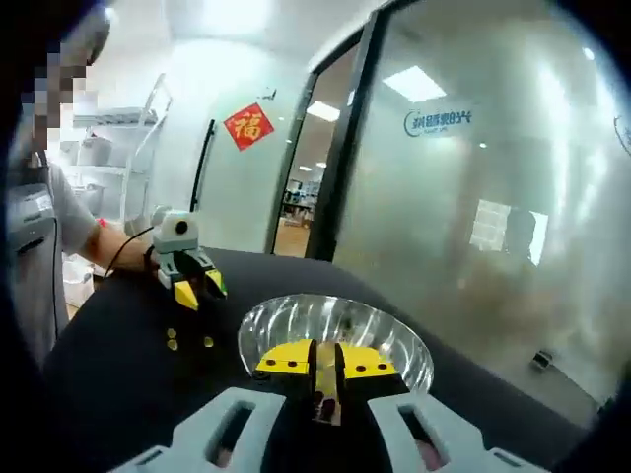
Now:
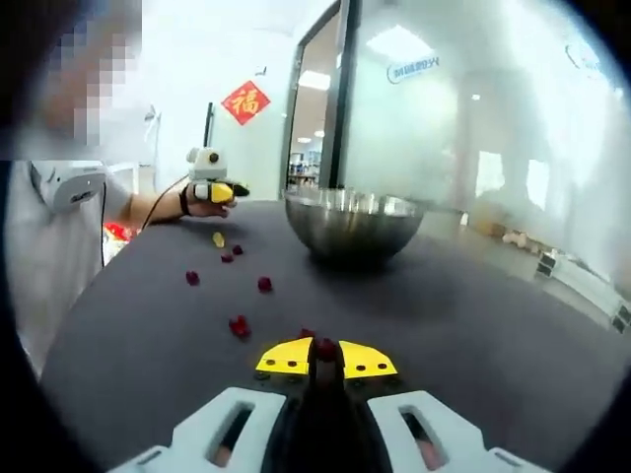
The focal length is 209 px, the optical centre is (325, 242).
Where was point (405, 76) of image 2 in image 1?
[426, 129]
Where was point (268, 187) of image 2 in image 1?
[260, 217]
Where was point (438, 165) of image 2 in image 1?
[450, 249]
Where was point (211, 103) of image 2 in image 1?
[213, 121]
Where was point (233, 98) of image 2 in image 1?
[236, 118]
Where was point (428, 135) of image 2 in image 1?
[444, 209]
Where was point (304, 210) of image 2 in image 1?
hidden
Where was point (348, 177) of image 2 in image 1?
[342, 236]
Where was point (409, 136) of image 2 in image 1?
[421, 206]
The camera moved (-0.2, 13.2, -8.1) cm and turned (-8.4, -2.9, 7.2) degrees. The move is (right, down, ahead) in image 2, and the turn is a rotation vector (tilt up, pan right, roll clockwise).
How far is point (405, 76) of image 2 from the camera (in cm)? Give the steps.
Same point in image 1: (426, 129)
Lens distortion: too large to triangulate
Estimated depth: about 50.5 cm
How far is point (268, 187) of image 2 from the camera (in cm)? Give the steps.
Same point in image 1: (260, 217)
Lens distortion: small
Without the rotation = (260, 217) rotated by (8.4, 2.9, -7.2) degrees = (265, 194)
Parallax in y = 194 - 187 = 7 px, too small to triangulate
Estimated depth: about 179.6 cm
